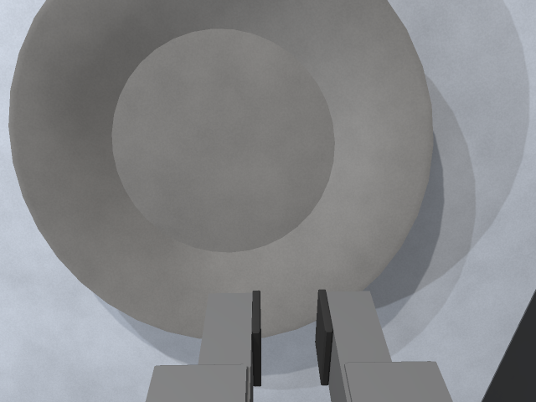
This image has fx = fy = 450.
**Question:** What's the approach distance from the fingertips to pixel (410, 59)? I need it in m. Roughly is fine.
**Answer:** Approx. 0.08 metres.

**Question:** Could you estimate how far the plate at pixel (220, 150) is from the fingertips of the gripper? I need it in m. Roughly is fine.
**Answer:** Approx. 0.10 metres.

**Question:** Compute the x-y correction (end-effector frame, no approach) needed to point the gripper at pixel (410, 59). I need it in m. Roughly is fine.
**Answer:** Right by 0.05 metres / up by 0.07 metres.

**Question:** Lining up with pixel (379, 188) — what's the left/right and up/down move for the gripper? I need it in m. Roughly is fine.
**Answer:** Right by 0.05 metres / up by 0.01 metres.

**Question:** How far off are the gripper fingertips from pixel (135, 346)? I need it in m. Roughly is fine.
**Answer:** Approx. 0.14 metres.

**Question:** How far in front of the tool tip does pixel (379, 188) sit along the approach axis, ignoring sideways offset? I need it in m. Roughly is fine.
**Answer:** Approx. 0.07 metres.

